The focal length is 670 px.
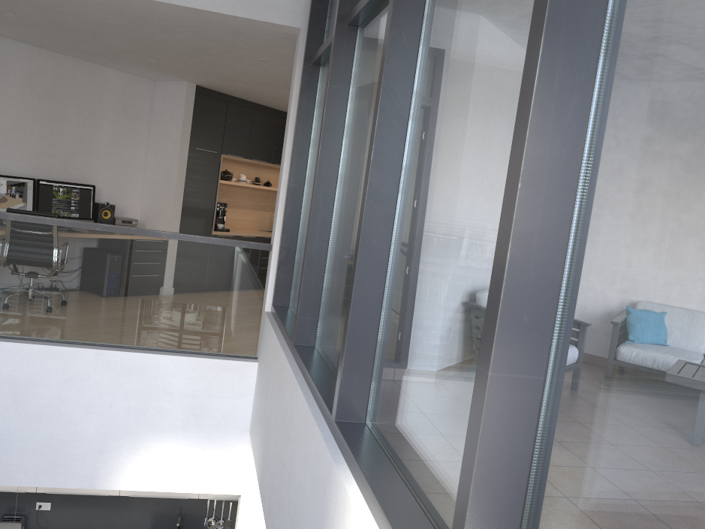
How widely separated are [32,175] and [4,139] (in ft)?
1.66

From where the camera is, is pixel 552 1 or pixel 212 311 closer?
pixel 552 1

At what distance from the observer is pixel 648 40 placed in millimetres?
1153

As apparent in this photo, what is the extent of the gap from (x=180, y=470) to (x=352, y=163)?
9.65 ft

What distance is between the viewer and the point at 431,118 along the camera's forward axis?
88.5 inches

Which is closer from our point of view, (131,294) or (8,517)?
(131,294)

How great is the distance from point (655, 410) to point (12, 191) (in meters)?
7.32

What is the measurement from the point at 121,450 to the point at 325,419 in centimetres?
280

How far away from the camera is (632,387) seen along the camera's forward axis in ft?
3.60

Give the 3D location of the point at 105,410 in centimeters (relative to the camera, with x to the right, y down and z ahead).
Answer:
(-181, 106, 485)

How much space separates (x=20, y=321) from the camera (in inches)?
187

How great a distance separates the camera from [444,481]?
1.80m

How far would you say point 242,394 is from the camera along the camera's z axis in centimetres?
506

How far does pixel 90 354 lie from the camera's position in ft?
15.7

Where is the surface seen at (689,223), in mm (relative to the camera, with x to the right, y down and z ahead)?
(508, -62, 1011)

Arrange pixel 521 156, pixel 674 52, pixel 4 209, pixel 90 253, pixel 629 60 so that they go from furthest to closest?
1. pixel 4 209
2. pixel 90 253
3. pixel 521 156
4. pixel 629 60
5. pixel 674 52

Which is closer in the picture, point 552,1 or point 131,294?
point 552,1

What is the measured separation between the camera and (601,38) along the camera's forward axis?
4.23 feet

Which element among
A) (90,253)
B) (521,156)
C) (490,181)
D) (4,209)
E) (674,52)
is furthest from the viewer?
(4,209)

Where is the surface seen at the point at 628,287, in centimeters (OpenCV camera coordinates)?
(47, 4, 114)

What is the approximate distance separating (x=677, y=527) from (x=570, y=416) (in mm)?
310

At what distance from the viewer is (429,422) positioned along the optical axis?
1.95 m

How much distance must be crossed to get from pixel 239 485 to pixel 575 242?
174 inches
